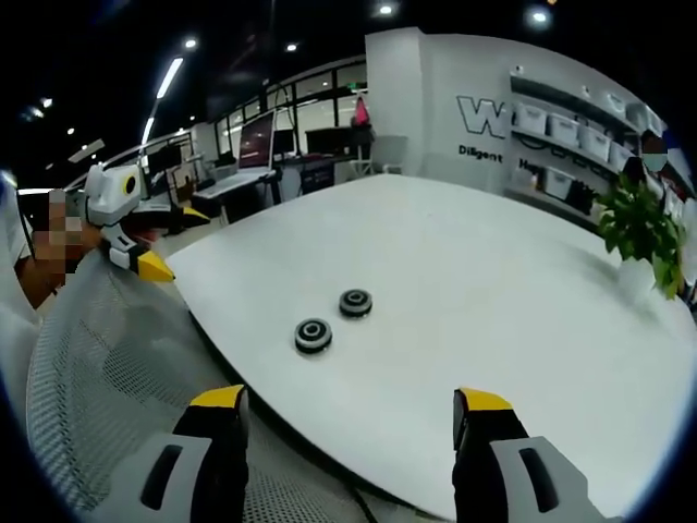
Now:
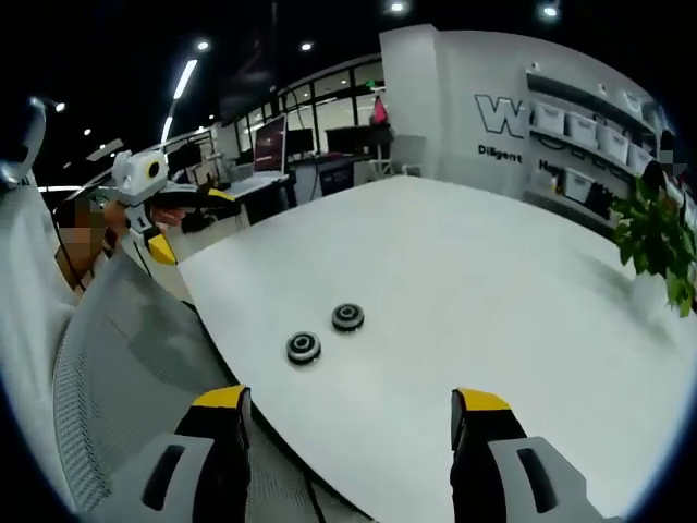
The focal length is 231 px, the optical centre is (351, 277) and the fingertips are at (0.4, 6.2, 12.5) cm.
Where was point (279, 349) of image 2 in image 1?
[286, 337]
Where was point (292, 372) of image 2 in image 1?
[302, 361]
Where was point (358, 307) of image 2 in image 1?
[366, 293]
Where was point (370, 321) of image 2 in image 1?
[377, 308]
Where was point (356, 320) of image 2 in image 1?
[365, 306]
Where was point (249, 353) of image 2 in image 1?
[252, 346]
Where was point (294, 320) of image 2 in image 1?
[295, 310]
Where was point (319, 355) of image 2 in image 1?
[329, 343]
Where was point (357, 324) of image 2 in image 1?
[366, 309]
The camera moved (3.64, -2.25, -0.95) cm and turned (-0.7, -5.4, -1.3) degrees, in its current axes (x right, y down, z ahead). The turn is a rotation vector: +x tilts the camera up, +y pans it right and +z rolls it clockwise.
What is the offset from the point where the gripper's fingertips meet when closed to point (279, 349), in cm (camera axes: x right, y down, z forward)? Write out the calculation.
Match in image 1: (286, 337)
Lens distortion: small
Corrected for the turn = (286, 337) rotated by (0.7, 5.4, 1.3) degrees = (308, 332)
Parallax in x = 308 - 279 = 29 px
Pixels from centre = 308 - 351 = -43 px
Depth = (focal length * move right - pixels from centre * move ahead) / parallax = (231 * 3.64 - (-43) * (-0.95)) / 29 = (840.84 - 40.85) / 29 = 799.99 / 29 = 27.6 cm
Right of the camera: about -9.2 cm
Down from the camera: about 9.2 cm
Offset = (right, down, depth) - fingertips = (-9.2, 9.2, 27.6) - (0.4, 6.2, 12.5) = (-9.6, 3.0, 15.1) cm
Is that point where the fingertips would close? no
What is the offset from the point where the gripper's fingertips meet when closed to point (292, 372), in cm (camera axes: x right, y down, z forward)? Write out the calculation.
Match in image 1: (302, 361)
Lens distortion: small
Corrected for the turn = (302, 361) rotated by (0.7, 5.4, 1.3) degrees = (323, 356)
Parallax in x = 323 - 292 = 31 px
Pixels from centre = 323 - 351 = -28 px
Depth = (focal length * move right - pixels from centre * move ahead) / parallax = (231 * 3.64 - (-28) * (-0.95)) / 31 = (840.84 - 26.6) / 31 = 814.24 / 31 = 26.3 cm
Right of the camera: about -7.3 cm
Down from the camera: about 11.7 cm
Offset = (right, down, depth) - fingertips = (-7.3, 11.7, 26.3) - (0.4, 6.2, 12.5) = (-7.7, 5.5, 13.8) cm
Is that point where the fingertips would close? no
